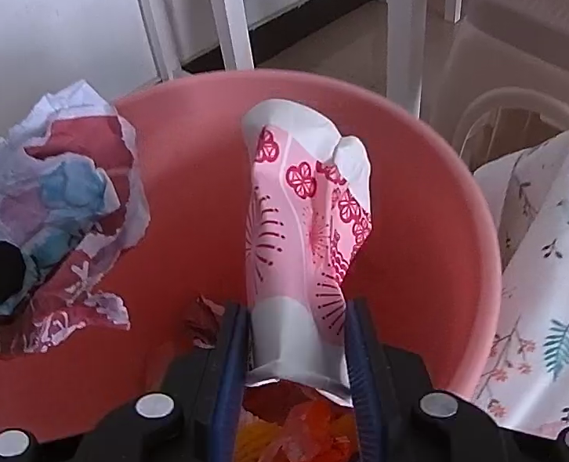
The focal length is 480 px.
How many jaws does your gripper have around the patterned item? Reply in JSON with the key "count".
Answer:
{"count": 2}
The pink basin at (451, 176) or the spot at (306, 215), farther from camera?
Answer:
the pink basin
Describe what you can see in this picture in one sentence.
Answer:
Two dark gripper fingers are around a crumpled pink and white patterned item over a round pinkish-red container, with other crumpled wrappers nearby and a white floral fabric to the right.
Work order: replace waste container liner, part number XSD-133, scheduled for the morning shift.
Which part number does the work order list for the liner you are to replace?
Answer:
XSD-133
